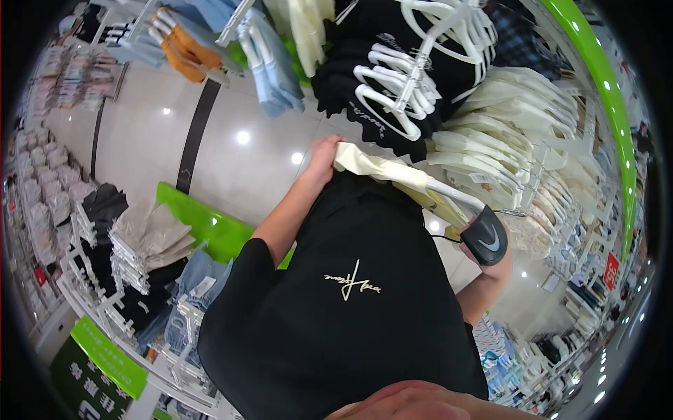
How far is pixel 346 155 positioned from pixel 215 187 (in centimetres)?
139.5

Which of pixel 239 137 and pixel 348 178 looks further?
pixel 239 137

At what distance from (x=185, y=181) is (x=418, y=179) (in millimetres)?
1764

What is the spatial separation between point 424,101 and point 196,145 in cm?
160.0

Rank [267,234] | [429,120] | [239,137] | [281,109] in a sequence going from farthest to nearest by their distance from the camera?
1. [239,137]
2. [281,109]
3. [429,120]
4. [267,234]

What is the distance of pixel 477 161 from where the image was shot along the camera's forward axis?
52.3cm

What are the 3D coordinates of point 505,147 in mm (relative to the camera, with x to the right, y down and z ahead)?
(530, -193, 482)

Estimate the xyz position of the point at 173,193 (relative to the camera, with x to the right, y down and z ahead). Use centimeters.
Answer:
(-135.5, -13.5, 146.7)

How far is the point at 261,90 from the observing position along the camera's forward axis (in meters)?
0.489

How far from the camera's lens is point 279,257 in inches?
17.78

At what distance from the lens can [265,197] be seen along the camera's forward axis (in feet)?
5.278

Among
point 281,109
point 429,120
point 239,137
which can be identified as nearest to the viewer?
point 429,120

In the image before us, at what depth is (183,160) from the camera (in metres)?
1.432

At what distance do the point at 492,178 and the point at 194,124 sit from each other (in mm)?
1890

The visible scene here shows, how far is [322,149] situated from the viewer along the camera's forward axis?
49.3cm

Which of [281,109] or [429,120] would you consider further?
[281,109]

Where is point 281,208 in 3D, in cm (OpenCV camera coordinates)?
(-11.3, -0.4, 46.4)

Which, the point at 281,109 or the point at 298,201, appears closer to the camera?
the point at 298,201

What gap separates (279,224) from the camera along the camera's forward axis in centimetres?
44.6

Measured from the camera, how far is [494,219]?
0.259 metres

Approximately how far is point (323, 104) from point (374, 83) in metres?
0.238

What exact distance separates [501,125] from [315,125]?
3.797 feet

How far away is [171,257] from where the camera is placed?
2.484ft
